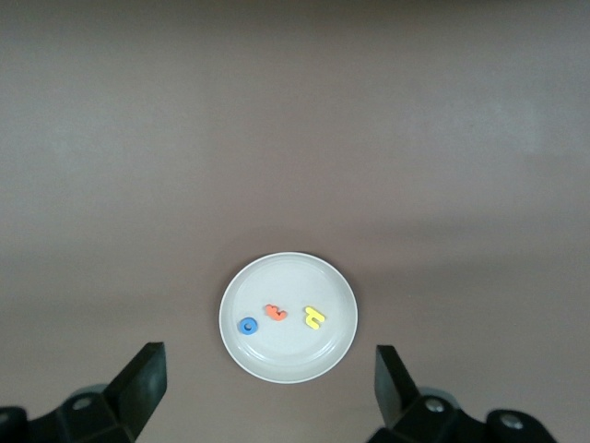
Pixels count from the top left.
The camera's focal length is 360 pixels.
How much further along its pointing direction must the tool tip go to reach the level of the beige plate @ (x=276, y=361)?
35.2 centimetres or so.
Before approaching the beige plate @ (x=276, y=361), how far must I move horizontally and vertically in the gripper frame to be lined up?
It's 1.8 centimetres left and 19.0 centimetres down.
